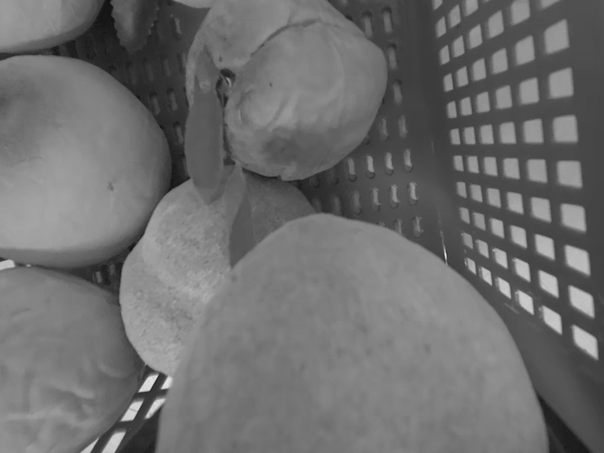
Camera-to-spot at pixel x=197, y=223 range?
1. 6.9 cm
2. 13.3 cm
2.
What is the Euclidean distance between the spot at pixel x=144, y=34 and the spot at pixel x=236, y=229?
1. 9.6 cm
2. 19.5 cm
1.
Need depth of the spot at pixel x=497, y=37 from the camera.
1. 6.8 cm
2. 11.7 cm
2.
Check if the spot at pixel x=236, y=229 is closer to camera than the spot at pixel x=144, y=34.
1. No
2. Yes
2.
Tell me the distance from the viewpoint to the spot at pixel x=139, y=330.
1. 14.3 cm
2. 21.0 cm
1.
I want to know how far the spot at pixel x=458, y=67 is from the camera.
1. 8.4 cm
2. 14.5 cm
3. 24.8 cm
2.
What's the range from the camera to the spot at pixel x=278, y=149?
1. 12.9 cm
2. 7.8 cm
1.
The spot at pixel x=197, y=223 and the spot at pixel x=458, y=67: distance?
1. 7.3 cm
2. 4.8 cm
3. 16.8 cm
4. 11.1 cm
4.
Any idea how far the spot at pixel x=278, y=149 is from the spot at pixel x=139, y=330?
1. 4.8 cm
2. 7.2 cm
2.
